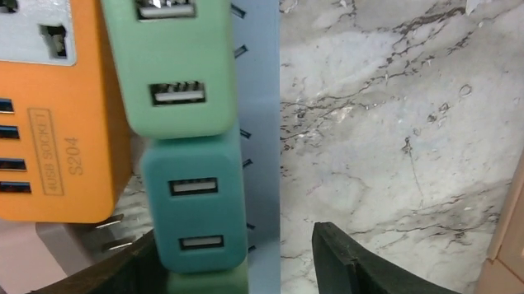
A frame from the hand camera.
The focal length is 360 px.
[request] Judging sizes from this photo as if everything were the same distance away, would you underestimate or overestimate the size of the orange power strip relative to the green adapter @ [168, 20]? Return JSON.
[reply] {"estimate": "underestimate"}
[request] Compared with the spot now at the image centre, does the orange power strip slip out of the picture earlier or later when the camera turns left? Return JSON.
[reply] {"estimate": "later"}
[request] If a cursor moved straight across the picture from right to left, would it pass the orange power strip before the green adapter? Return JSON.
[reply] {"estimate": "no"}
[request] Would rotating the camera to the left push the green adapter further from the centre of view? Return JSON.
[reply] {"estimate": "no"}
